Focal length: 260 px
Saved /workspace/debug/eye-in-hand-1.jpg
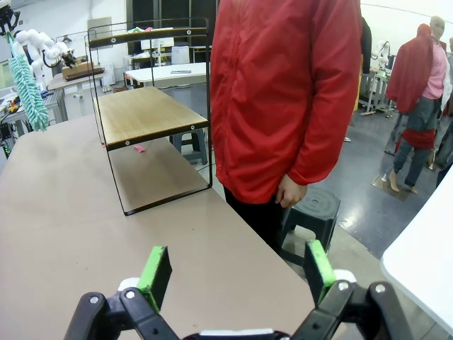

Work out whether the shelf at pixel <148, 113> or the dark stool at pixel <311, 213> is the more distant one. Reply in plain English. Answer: The dark stool is further away.
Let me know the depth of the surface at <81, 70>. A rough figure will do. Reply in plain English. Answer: About 2027 millimetres.
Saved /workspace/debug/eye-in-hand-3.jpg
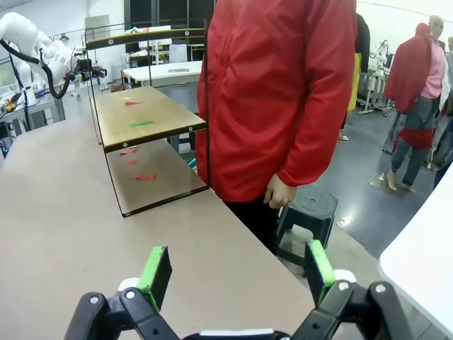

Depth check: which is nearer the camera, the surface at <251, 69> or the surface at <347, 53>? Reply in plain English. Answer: the surface at <347, 53>
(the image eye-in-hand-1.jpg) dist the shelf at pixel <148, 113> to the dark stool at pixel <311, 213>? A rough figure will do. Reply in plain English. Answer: Approximately 953 millimetres.
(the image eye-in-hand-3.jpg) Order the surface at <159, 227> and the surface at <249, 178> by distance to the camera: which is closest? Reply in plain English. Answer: The surface at <159, 227> is in front.
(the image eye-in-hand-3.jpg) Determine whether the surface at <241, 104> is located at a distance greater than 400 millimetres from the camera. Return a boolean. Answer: true
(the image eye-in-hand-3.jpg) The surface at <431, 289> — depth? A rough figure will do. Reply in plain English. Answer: About 328 millimetres.
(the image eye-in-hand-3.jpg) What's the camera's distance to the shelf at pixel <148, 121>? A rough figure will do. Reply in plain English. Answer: I'd say 500 millimetres.
